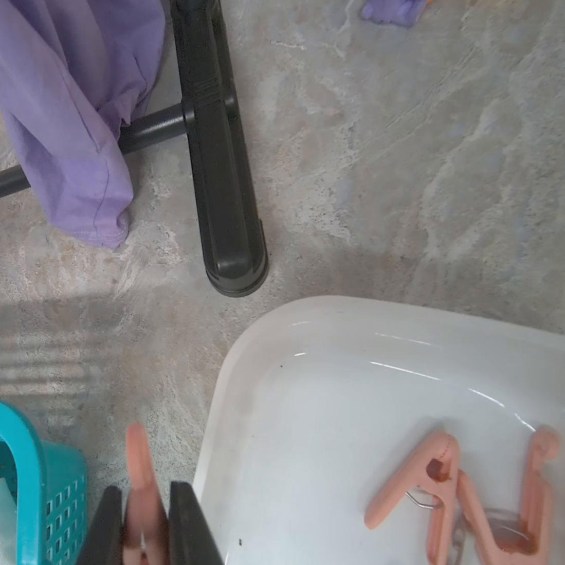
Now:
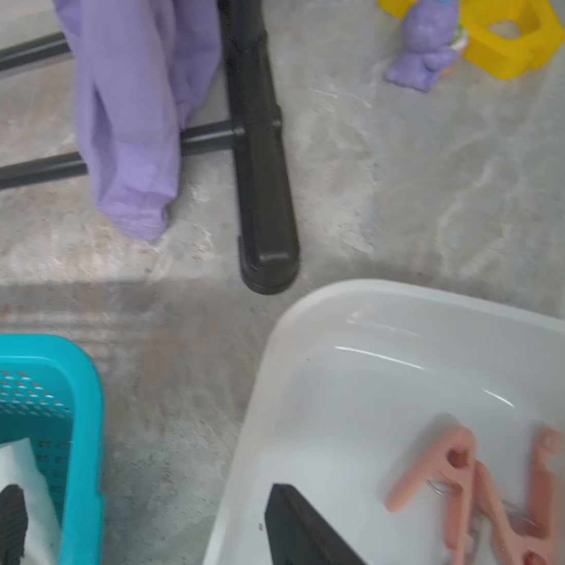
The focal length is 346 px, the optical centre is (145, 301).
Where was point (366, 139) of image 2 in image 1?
[340, 98]
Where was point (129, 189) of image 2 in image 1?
[82, 199]
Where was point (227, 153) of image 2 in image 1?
[185, 139]
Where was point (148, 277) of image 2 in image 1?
[116, 288]
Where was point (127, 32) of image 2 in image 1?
[18, 52]
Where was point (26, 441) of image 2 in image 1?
[1, 482]
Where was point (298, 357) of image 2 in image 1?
[271, 365]
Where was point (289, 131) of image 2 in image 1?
[252, 101]
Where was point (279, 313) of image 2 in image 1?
[251, 317]
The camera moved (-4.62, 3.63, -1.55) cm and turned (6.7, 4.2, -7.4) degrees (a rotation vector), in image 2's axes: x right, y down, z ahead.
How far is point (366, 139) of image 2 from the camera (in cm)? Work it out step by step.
In image 1: (340, 98)
Lens distortion: small, but non-square pixels can throw off triangulation
Estimated depth: about 27.1 cm
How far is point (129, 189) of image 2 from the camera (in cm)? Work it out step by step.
In image 1: (82, 199)
Lens distortion: small, but non-square pixels can throw off triangulation
Estimated depth: about 27.8 cm
